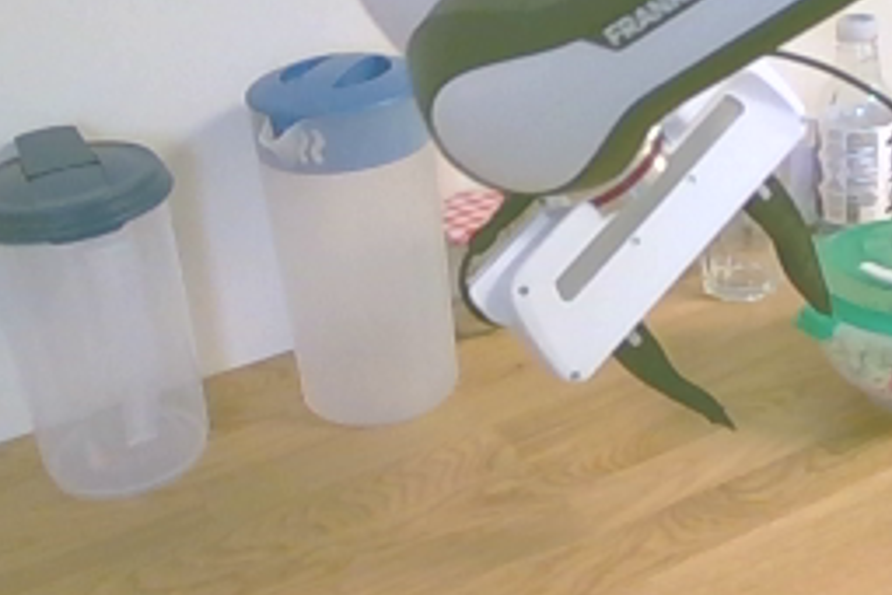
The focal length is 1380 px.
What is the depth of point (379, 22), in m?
0.652
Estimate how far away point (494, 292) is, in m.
0.703
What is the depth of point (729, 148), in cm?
73.7
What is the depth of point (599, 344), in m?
0.724
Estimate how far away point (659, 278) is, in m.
0.733
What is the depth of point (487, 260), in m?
0.704
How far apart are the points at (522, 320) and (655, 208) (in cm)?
9.2
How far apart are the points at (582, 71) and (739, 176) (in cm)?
24.6
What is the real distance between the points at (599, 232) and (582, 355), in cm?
6.5
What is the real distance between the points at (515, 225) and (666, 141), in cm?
9.0
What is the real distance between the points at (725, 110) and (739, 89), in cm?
1.3
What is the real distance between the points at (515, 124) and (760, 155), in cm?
24.7
